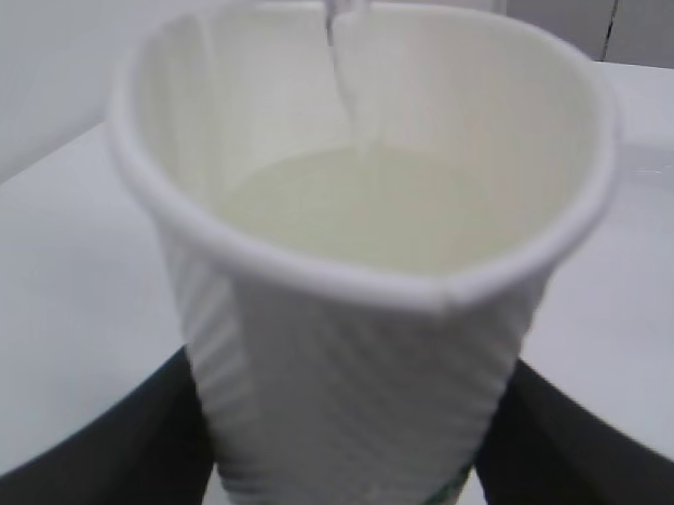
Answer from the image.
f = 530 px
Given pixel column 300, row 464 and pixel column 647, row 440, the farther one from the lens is pixel column 647, row 440.
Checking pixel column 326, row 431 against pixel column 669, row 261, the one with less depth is pixel column 326, row 431.
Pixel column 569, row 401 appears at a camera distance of 4 in.
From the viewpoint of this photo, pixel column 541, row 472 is 3 in away.
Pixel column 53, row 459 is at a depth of 3 in.
